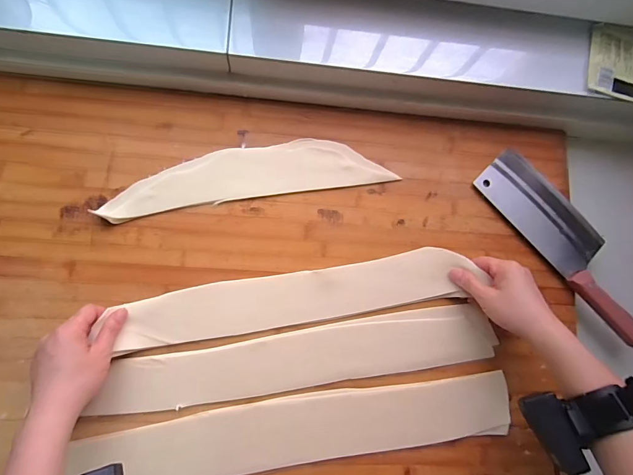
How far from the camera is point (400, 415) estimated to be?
46.6cm

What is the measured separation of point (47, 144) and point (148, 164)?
0.117 meters

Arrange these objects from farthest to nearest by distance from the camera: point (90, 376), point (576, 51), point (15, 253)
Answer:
point (576, 51), point (15, 253), point (90, 376)

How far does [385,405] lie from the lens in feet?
1.527

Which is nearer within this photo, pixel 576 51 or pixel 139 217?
pixel 139 217

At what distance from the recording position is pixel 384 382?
0.464m

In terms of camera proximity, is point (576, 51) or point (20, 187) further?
point (576, 51)

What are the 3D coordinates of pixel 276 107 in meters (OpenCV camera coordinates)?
(-0.053, -0.170, 0.489)

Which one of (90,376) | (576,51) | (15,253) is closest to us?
(90,376)

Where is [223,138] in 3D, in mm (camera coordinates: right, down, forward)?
(-116, -124, 467)

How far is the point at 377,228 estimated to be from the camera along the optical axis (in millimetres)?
483

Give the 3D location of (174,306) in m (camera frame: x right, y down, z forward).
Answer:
(-0.163, 0.079, 0.427)

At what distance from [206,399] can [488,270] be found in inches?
14.28

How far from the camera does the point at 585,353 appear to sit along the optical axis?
0.372 metres

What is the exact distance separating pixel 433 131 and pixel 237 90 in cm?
26.6

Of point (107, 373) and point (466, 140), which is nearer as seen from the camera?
point (107, 373)

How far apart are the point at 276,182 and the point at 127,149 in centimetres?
18.3

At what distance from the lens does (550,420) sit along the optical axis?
0.373m

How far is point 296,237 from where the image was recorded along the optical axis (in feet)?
1.517

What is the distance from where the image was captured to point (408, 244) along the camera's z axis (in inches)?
19.23

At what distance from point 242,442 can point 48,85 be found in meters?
0.497

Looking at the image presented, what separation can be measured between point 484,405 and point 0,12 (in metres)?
0.753

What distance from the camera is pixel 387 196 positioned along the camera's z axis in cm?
48.9
